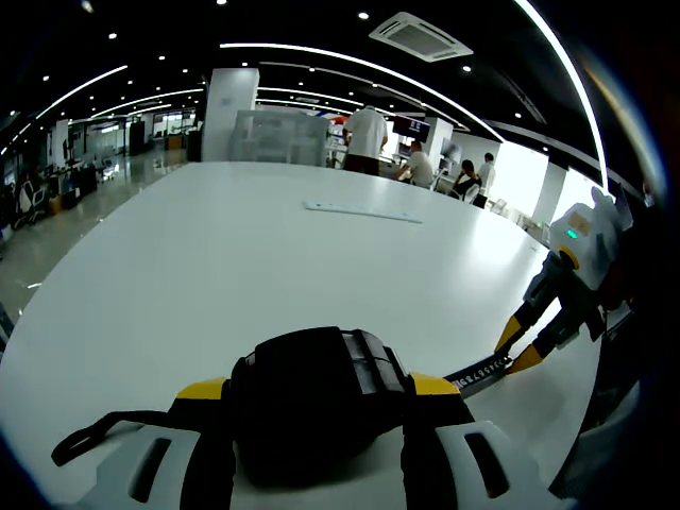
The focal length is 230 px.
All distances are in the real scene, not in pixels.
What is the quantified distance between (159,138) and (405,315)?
6.308 meters

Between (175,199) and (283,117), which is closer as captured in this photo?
(175,199)

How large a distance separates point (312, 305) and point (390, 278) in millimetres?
117

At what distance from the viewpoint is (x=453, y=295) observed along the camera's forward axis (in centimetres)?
28.0

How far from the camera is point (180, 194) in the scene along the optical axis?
1.371 ft

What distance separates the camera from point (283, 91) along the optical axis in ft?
15.812

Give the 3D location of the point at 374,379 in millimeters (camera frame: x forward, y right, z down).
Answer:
(70, 16, 38)

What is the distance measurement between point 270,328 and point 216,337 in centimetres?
4.8

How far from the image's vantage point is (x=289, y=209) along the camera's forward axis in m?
0.423

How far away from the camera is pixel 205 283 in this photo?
0.698ft

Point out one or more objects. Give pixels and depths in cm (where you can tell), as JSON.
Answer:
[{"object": "blade", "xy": [477, 372], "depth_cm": 16.4}, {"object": "black strap", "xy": [96, 436]}, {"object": "case", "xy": [315, 398], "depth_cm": 6.2}]

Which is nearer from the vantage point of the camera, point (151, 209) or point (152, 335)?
point (152, 335)

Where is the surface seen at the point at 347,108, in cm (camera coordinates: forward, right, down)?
(535.3, 58.6, -468.8)

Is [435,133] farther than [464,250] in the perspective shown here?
Yes

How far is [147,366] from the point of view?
0.395ft

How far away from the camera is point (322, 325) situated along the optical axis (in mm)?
199

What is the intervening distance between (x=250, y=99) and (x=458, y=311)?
5.350 metres

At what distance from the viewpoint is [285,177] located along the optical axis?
0.655m
